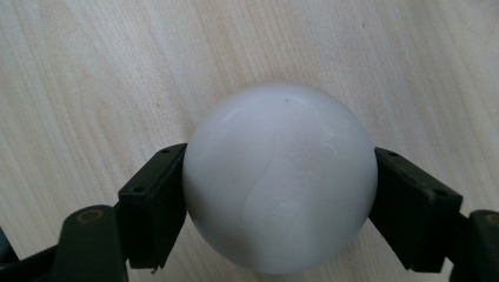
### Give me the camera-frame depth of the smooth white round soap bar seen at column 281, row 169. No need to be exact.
7cm.

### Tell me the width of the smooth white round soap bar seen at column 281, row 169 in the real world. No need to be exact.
6cm.

